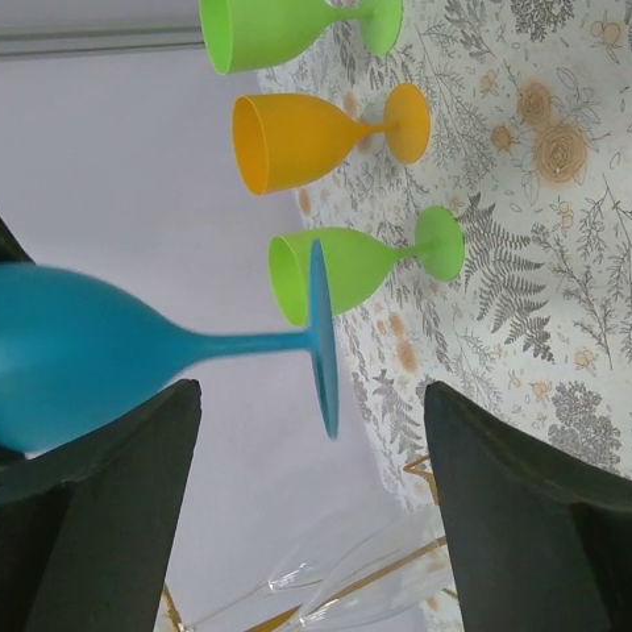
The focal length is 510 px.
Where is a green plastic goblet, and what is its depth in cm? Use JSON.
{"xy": [360, 262], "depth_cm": 43.5}
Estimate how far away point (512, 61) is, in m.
0.374
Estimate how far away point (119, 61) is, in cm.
74.5
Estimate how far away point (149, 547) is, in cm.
10.3
